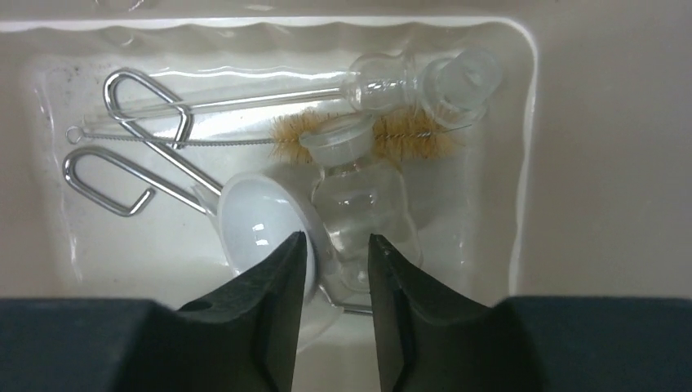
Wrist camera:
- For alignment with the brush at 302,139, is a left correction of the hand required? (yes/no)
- yes
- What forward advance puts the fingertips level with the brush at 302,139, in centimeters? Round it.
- 4 cm
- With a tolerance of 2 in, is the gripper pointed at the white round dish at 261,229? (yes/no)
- yes
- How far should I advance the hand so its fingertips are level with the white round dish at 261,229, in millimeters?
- 8 mm
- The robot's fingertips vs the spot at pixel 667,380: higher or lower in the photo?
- higher
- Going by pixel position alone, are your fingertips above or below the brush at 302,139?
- below
